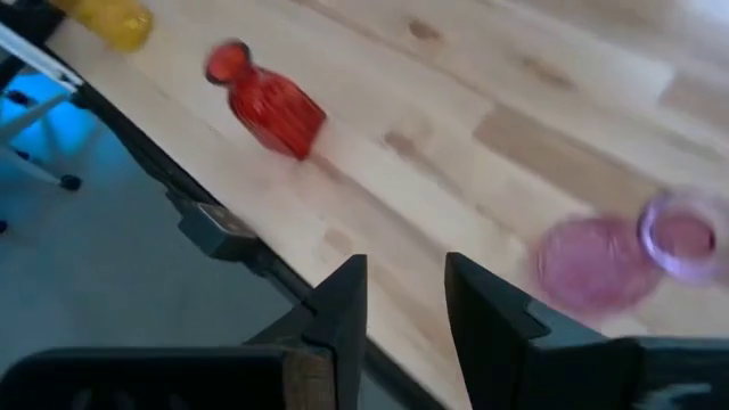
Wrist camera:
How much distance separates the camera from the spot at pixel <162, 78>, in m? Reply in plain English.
0.427 m or so.

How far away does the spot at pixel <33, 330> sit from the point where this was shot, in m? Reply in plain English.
Approximately 1.284 m.

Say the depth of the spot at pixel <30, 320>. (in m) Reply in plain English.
Approximately 1.297 m.

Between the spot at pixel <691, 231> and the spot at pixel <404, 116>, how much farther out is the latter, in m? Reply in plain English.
About 0.199 m.

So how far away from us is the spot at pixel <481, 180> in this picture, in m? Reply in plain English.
It's 0.306 m away.

